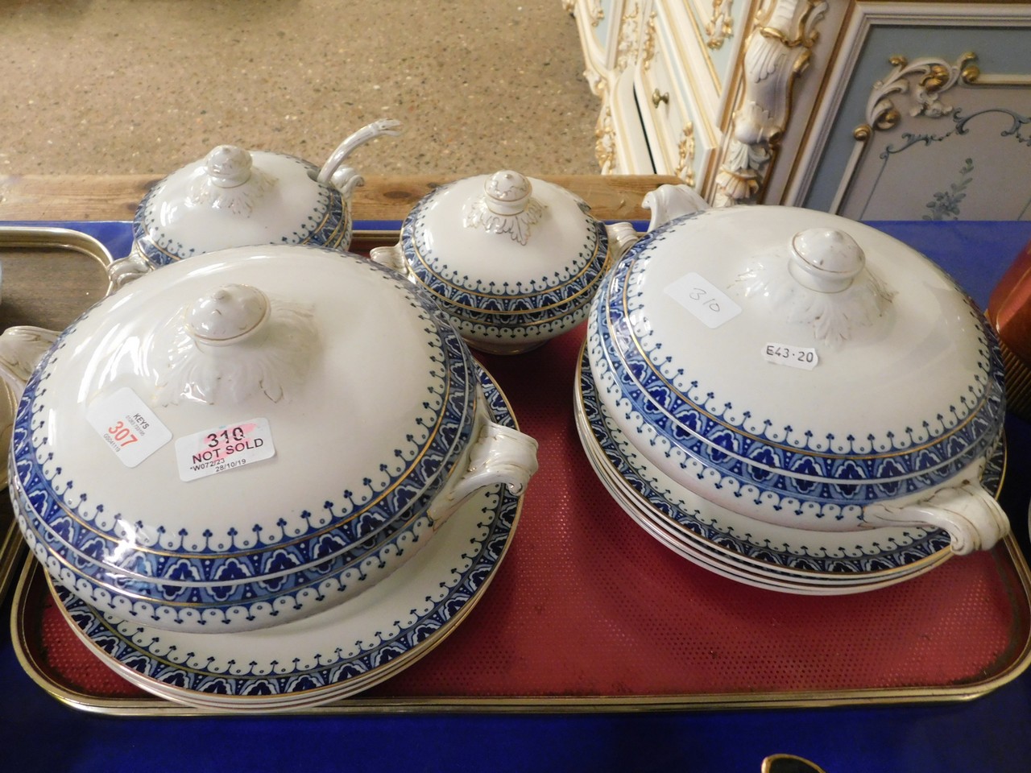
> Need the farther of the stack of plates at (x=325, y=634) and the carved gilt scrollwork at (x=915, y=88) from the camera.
carved gilt scrollwork
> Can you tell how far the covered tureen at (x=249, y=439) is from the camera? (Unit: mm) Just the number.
400
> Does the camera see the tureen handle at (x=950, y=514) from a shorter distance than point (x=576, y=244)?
Yes
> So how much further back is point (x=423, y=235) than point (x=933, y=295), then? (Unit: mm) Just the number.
134
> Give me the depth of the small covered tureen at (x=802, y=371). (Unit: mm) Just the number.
443
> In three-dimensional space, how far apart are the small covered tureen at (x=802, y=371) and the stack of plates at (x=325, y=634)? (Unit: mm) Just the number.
287
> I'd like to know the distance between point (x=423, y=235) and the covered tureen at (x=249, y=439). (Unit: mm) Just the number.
257
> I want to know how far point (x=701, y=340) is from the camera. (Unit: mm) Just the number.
459
